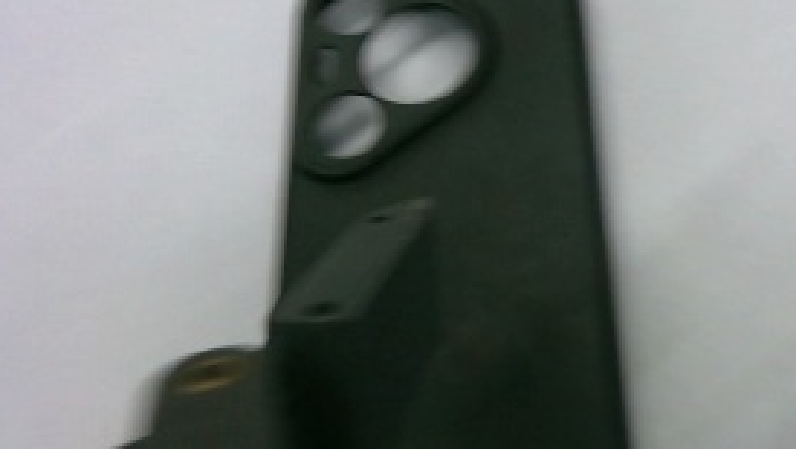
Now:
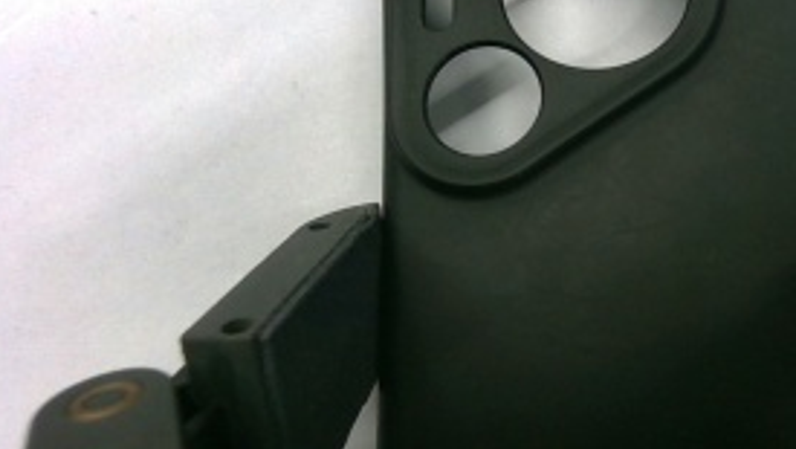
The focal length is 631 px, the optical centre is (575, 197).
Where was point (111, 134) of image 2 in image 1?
[146, 169]
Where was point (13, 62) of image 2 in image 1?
[94, 130]
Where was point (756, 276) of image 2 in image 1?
[540, 233]
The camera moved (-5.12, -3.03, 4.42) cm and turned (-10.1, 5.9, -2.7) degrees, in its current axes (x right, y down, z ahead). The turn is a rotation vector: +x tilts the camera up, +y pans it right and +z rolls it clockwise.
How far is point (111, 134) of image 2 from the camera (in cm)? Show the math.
Same point in image 1: (146, 169)
Lens distortion: small
Corrected for the turn = (146, 169) rotated by (10.1, -5.9, 2.7) degrees = (34, 24)
Shift in y = 24 − 134 = -110 px
Pixels from centre = 24 − 197 = -173 px
Depth = (focal length × move down − pixels from centre × move ahead) ÷ shift = (631 × (-3.03) − (-173) × 4.42) ÷ (-110) = (-1911.93 − (-764.66)) ÷ (-110) = -1147.27 ÷ (-110) = 10.4 cm
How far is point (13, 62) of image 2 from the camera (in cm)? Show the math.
Same point in image 1: (94, 130)
Lens distortion: small
Corrected for the turn = (94, 130) rotated by (10.1, -5.9, 2.7) degrees = (-34, -26)
Shift in y = -26 − 62 = -88 px
Pixels from centre = -26 − 197 = -223 px
Depth = (focal length × move down − pixels from centre × move ahead) ÷ shift = (631 × (-3.03) − (-223) × 4.42) ÷ (-88) = (-1911.93 − (-985.66)) ÷ (-88) = -926.27 ÷ (-88) = 10.5 cm
